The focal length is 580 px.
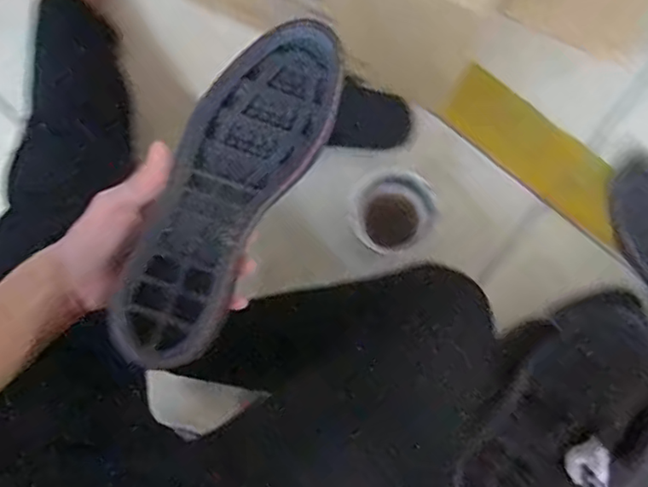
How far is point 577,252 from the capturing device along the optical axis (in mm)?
769

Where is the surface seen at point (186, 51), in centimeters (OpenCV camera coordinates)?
(-24.3, -33.8, 103.0)

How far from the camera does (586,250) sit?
30.17 inches

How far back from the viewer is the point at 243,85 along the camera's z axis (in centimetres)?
45.4

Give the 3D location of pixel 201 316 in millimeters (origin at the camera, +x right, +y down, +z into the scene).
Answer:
(-87, 52, 417)

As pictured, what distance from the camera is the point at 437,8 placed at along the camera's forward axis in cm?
62.6

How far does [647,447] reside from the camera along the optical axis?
1.712 feet

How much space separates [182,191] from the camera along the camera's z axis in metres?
0.435

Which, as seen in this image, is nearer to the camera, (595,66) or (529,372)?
(529,372)

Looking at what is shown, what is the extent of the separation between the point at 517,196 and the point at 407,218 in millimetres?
161

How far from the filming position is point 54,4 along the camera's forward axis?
74.1 centimetres

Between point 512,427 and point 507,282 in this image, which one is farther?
point 507,282

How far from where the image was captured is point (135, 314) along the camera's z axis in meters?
0.422

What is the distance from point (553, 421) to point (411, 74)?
1.358 feet

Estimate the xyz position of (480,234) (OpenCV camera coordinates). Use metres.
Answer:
(0.211, -0.013, 0.790)

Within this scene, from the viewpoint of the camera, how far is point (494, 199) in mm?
785

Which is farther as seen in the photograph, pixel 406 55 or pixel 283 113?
pixel 406 55

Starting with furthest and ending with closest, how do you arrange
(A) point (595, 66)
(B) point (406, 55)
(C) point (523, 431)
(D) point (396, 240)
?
(A) point (595, 66)
(D) point (396, 240)
(B) point (406, 55)
(C) point (523, 431)

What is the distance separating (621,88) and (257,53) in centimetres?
63.1

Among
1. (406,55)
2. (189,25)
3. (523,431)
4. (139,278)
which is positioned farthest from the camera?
(189,25)

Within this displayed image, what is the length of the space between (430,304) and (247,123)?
0.985 ft

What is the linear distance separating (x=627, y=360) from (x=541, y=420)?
0.421ft

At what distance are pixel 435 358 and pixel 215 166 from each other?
30.9cm
